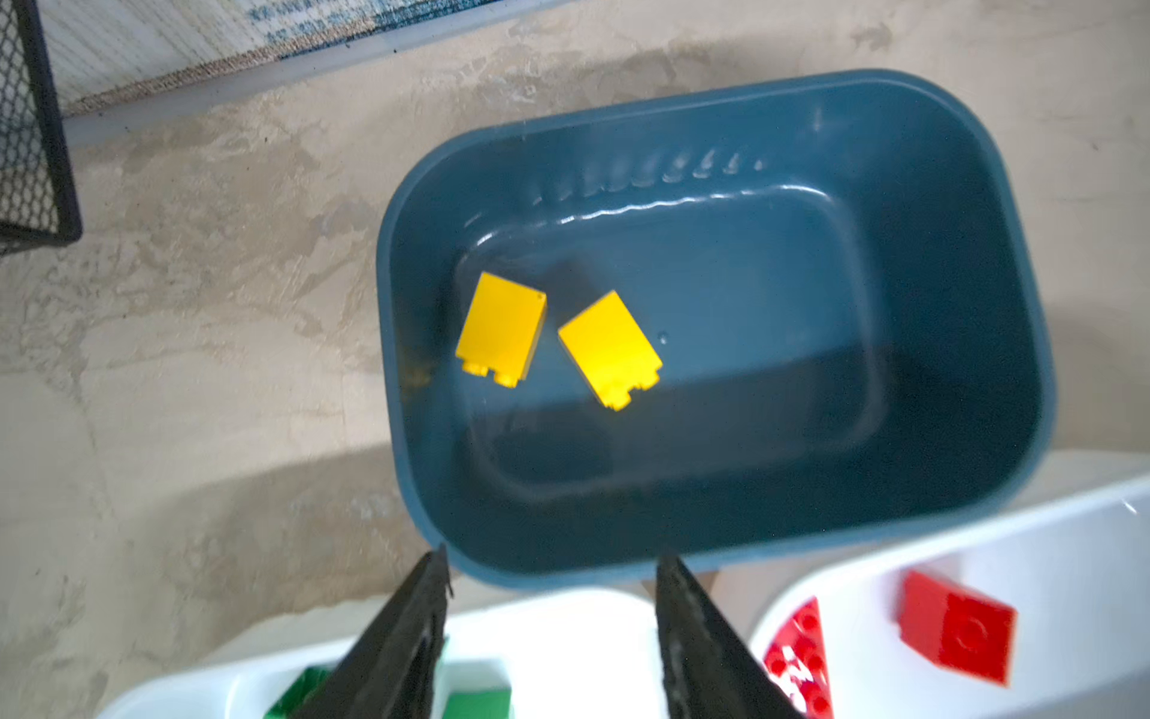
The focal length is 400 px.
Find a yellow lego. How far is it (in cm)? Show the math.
Pixel: (613, 353)
Edge pixels: (584, 310), (635, 387)
Span in pixels = √((635 − 584)² + (387 − 310)²) = 92 px
Physical span ≈ 3.9 cm
Depth = focal length × physical span ÷ span in pixels = 400 × 3.9 ÷ 92 = 17.0 cm
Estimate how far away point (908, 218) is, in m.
0.186
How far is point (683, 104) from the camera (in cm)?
15.3
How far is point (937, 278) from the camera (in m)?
0.178
